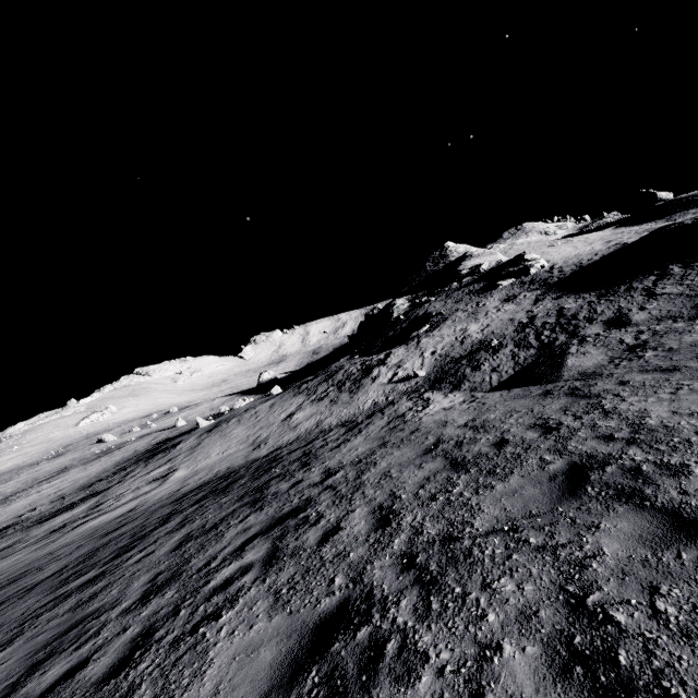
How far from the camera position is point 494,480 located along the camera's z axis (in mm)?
6094

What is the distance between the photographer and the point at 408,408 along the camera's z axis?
1579 cm

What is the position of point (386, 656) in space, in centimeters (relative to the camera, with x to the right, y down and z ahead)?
(37, 298, 339)

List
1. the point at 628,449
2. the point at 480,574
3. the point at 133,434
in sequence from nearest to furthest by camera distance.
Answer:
the point at 480,574, the point at 628,449, the point at 133,434

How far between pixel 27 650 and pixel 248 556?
413 cm

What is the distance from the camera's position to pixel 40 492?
32250 millimetres

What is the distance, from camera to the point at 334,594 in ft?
15.1

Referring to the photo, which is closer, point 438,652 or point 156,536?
point 438,652

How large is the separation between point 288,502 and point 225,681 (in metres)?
5.07

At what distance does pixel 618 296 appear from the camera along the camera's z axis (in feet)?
61.4

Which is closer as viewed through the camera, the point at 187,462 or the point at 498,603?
the point at 498,603

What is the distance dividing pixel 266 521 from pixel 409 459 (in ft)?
12.1

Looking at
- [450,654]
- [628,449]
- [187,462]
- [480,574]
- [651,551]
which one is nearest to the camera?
[450,654]

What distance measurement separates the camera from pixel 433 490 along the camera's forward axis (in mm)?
6613

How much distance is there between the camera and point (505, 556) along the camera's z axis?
4.12 metres

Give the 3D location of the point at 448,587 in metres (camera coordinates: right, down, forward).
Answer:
(1.14, 2.72, 3.98)

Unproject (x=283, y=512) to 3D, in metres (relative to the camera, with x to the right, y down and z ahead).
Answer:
(-1.57, 3.87, 8.29)

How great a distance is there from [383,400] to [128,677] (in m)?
16.6

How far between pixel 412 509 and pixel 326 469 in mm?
4940

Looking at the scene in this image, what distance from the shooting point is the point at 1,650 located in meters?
6.66

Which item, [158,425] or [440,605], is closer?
[440,605]

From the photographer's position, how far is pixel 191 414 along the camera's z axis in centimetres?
6825

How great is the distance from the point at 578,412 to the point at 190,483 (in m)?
16.7
